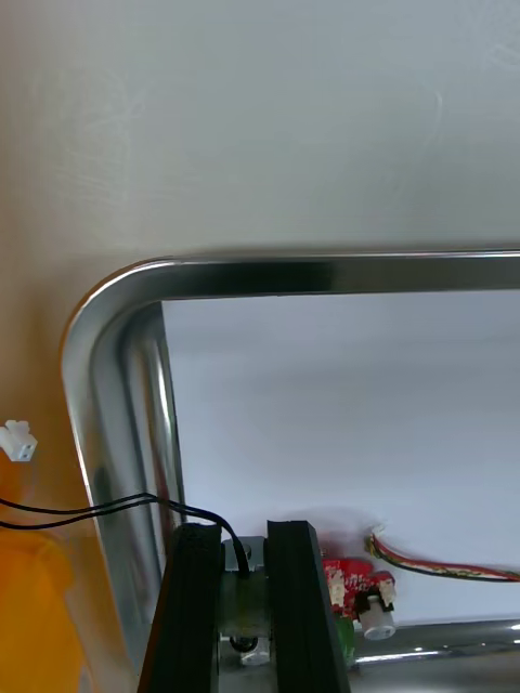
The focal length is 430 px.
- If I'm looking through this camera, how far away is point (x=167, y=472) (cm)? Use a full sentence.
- The camera sees point (x=167, y=472) at a depth of 18.2cm.
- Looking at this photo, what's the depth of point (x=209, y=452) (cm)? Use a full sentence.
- Seen from the camera, point (x=209, y=452) lies at a depth of 18.4cm.
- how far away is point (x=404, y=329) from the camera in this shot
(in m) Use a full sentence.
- From where the picture was taken, point (x=404, y=329) is about 0.164m away.
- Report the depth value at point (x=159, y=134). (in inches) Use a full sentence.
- Relative to the camera, point (x=159, y=134) sits at a depth of 5.3in.
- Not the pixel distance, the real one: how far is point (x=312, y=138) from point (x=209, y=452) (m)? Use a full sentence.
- The actual distance between point (x=312, y=138) and point (x=209, y=452) is close to 0.129m.
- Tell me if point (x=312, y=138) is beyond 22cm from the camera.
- No.
